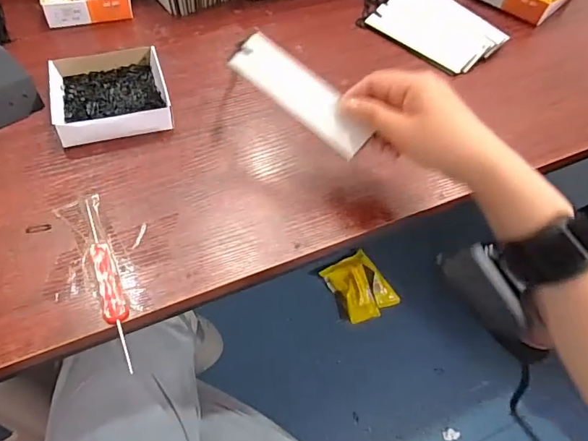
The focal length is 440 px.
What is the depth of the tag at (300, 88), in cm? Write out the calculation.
Edges: (240, 45), (367, 144)
Real size ≈ 12.7 cm
Apparent size = √((367 − 240)² + (144 − 45)²) = 161 px
Distance from the camera = focal length × real size / apparent size = 440 × 12.7 / 161 = 34.7 cm
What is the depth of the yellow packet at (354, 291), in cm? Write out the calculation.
Edges: (342, 259), (377, 318)
Real size ≈ 16.7 cm
Apparent size = √((377 − 342)² + (318 − 259)²) = 69 px
Distance from the camera = focal length × real size / apparent size = 440 × 16.7 / 69 = 106.5 cm
